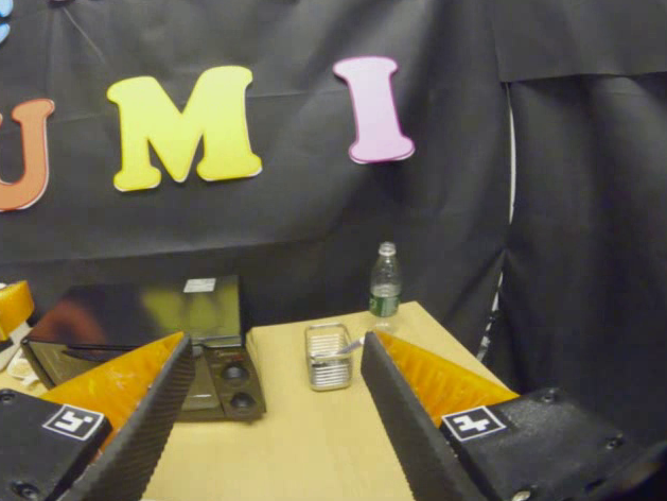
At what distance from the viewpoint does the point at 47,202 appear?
1.965 ft

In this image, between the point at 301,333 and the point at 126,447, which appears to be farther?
the point at 301,333

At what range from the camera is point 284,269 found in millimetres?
815

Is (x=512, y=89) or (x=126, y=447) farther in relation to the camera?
(x=512, y=89)

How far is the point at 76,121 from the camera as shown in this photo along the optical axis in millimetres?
568

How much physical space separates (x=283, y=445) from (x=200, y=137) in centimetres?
70.8

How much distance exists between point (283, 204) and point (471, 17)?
2.894 feet

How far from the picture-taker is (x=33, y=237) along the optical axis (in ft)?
1.998

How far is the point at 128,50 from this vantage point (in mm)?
554

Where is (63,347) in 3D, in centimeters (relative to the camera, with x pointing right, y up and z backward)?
(-35.6, -17.1, -34.1)

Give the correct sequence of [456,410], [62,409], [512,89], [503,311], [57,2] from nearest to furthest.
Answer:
[62,409]
[456,410]
[57,2]
[512,89]
[503,311]

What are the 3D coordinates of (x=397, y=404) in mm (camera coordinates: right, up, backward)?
(24, -61, -107)

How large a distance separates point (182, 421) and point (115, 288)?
11.42 inches

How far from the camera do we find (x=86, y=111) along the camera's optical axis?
1.868ft

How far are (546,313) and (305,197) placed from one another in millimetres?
784

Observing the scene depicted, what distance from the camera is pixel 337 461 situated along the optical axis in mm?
396

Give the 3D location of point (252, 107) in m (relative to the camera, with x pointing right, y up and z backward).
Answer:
(-0.176, 0.365, -0.694)

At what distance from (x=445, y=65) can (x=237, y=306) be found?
2.833ft

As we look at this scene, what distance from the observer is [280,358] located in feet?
2.093

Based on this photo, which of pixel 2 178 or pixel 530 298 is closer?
pixel 2 178

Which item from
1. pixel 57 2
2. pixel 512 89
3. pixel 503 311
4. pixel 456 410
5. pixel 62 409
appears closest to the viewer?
pixel 62 409

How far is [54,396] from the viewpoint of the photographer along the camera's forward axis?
0.073m

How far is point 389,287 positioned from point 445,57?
717 millimetres
